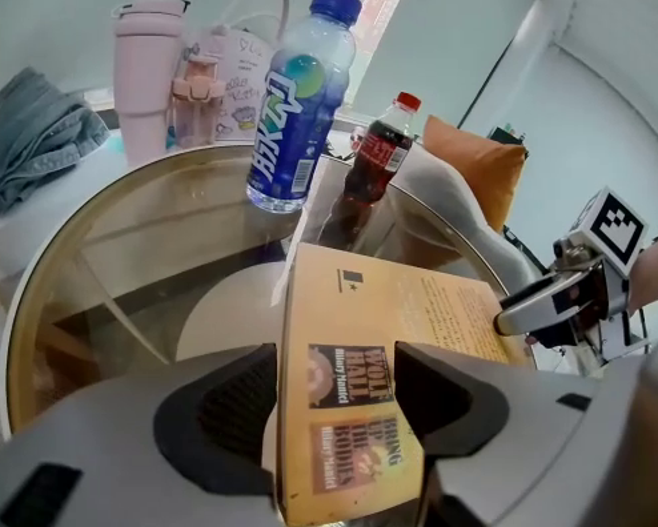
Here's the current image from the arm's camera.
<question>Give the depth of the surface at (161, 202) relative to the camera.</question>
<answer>approx. 17.0 cm</answer>
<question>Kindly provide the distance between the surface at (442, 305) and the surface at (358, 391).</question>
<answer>approx. 10.9 cm</answer>
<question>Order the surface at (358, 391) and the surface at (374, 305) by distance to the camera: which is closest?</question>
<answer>the surface at (358, 391)</answer>
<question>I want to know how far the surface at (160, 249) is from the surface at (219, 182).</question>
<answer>approx. 11.5 cm</answer>
